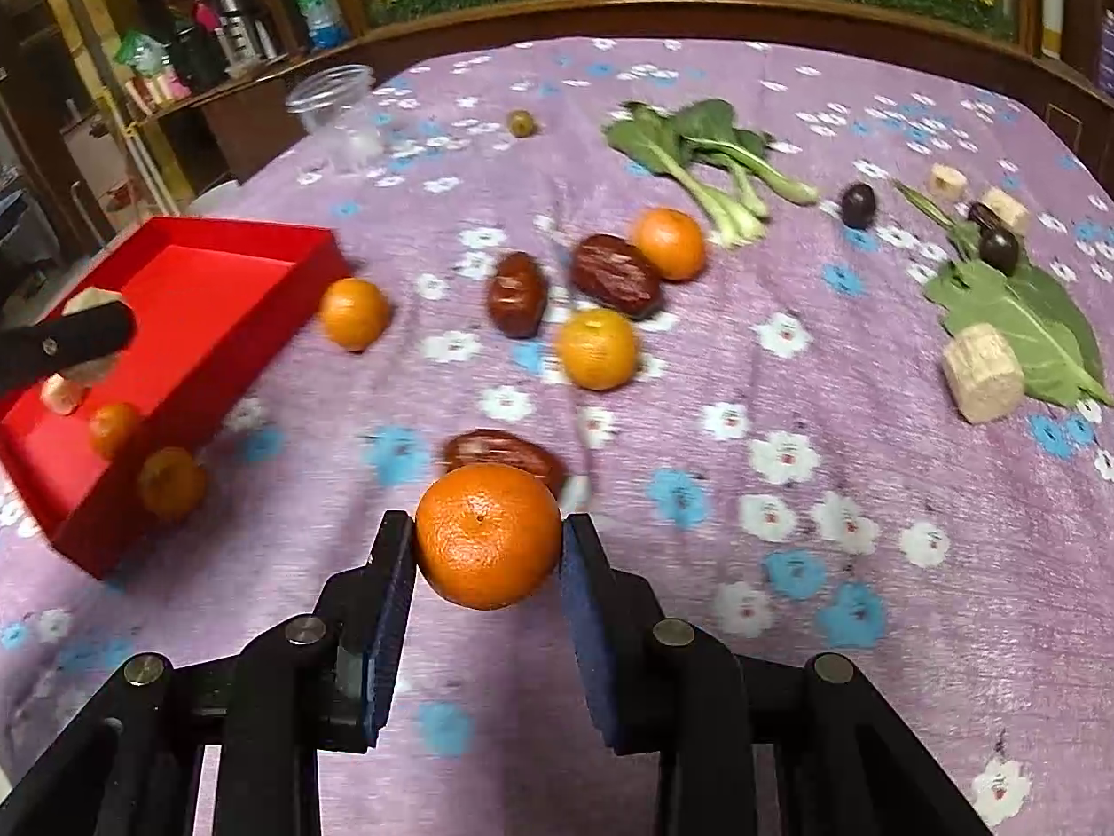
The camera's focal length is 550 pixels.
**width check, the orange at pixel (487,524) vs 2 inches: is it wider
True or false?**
False

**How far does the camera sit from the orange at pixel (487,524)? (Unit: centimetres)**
10.8 centimetres

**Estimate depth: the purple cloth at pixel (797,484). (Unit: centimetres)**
16.6 centimetres

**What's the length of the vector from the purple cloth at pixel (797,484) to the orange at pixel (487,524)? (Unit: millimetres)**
125 millimetres

